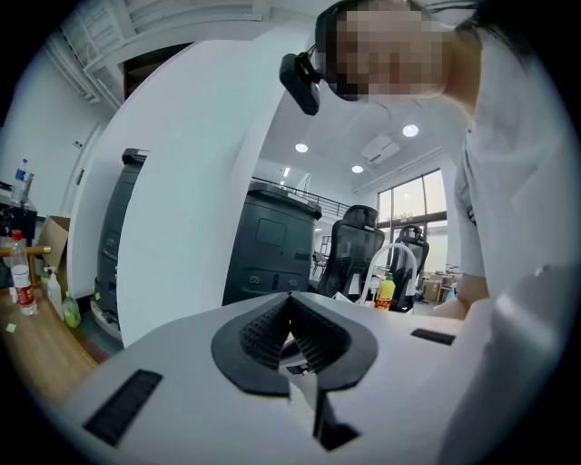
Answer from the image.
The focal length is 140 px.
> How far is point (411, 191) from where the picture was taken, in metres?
I'd say 4.189 metres.
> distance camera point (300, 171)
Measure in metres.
The camera is 6.347 metres from point (300, 171).
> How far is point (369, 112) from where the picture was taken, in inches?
Roughly 124.1 inches from the viewpoint.
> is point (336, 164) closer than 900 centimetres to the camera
Yes.
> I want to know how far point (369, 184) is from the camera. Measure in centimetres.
The camera is 567.7 centimetres from point (369, 184).
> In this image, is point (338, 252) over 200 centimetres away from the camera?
No.
